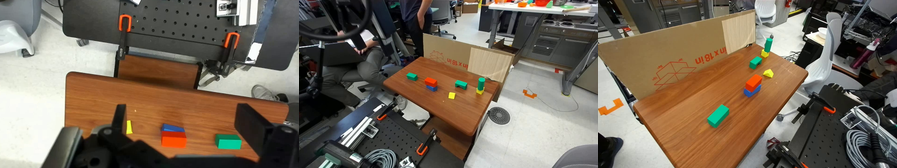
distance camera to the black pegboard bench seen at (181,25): 496 mm.
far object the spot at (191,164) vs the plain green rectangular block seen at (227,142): The plain green rectangular block seen at (227,142).
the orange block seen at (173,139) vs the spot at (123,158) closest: The spot at (123,158).
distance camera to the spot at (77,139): 103 mm.
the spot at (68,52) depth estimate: 1284 mm.
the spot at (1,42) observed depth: 701 mm.
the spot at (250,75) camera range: 1253 mm.
